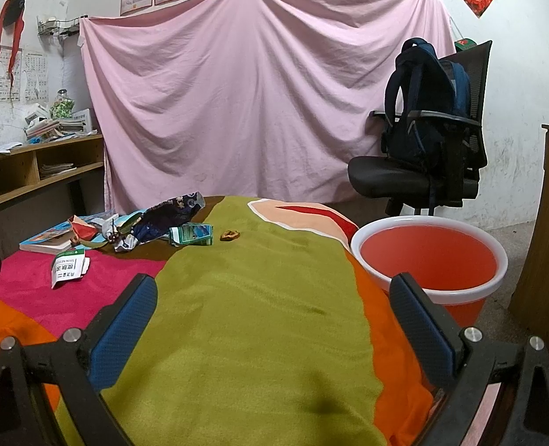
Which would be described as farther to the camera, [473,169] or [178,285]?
[473,169]

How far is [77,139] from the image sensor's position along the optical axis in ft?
2.737

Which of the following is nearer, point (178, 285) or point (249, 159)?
point (178, 285)

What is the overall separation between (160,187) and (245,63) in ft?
2.281

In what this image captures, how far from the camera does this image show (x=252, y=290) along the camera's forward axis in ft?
0.809

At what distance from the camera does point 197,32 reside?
97.2 centimetres

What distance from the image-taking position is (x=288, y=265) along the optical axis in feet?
0.957

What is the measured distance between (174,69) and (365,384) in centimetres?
128.4

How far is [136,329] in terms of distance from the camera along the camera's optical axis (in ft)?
0.287

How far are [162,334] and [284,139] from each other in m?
1.083

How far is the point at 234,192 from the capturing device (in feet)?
4.085

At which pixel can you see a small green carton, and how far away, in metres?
(193,235), 0.364 metres

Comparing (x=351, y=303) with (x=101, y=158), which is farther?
(x=101, y=158)

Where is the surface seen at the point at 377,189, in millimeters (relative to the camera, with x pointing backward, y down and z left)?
(-728, -90, -294)

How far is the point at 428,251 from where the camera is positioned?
1.572 feet

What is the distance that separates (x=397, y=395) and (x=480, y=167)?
32.54 inches

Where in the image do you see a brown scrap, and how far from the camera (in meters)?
(230,235), 0.381 meters

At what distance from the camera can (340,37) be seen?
0.982 m

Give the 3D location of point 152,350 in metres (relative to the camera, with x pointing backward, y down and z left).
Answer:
(-0.171, 0.097, 0.090)
